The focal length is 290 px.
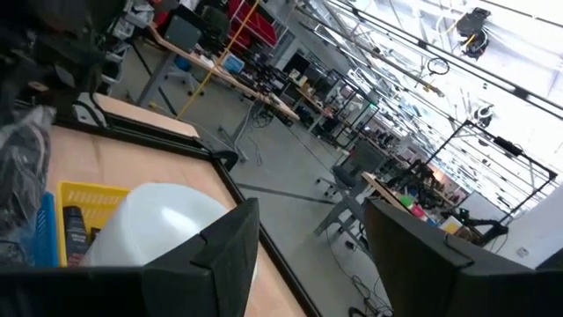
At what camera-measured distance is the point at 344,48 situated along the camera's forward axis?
4.885 m

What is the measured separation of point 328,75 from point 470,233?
10.886 feet

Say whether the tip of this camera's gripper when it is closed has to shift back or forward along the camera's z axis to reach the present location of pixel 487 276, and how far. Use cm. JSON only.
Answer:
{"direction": "back", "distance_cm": 5.8}

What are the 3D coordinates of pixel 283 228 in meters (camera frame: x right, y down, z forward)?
(0.008, 0.617, 2.587)

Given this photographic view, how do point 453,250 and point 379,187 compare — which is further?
point 379,187

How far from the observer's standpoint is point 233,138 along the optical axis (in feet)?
10.736

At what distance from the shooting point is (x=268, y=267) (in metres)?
0.580

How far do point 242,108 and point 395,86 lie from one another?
8.482 feet

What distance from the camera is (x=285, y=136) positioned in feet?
17.079

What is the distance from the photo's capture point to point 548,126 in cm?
352.6

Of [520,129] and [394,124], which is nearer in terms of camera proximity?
[520,129]

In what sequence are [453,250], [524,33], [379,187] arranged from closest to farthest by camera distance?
[453,250]
[379,187]
[524,33]

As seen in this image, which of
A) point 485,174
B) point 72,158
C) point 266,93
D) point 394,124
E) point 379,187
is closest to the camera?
point 72,158

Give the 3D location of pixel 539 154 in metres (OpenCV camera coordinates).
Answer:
(3.321, -0.075, 3.654)

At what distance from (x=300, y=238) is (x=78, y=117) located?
2344 millimetres

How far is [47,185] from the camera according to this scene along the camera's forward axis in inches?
15.79

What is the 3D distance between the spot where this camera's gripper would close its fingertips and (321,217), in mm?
3385

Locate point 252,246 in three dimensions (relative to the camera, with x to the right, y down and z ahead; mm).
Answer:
(-10, 28, 92)

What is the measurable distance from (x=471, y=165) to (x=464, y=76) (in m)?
1.322

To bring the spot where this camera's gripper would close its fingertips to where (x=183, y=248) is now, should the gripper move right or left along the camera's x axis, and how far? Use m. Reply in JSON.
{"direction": "left", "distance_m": 0.033}

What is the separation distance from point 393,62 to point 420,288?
5.227 m

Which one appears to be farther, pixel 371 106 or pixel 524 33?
pixel 371 106

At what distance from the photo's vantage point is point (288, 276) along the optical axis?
1.889ft

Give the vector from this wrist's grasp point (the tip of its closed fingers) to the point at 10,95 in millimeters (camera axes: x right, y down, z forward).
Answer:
(-233, -71, 121)

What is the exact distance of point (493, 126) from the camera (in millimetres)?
4026

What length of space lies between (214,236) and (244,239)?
0.46 inches

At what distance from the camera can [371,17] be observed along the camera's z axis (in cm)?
455.7
